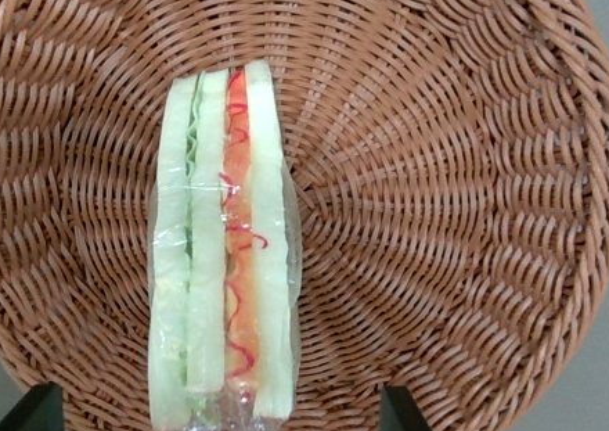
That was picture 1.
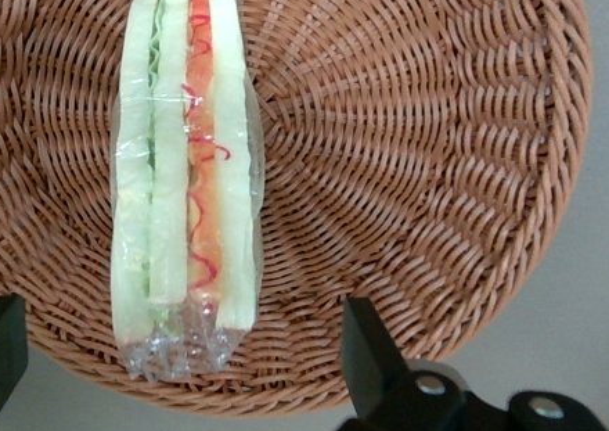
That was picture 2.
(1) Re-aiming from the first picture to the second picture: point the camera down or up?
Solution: down
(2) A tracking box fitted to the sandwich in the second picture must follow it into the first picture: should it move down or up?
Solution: down
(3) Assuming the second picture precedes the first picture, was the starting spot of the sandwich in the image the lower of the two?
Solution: no
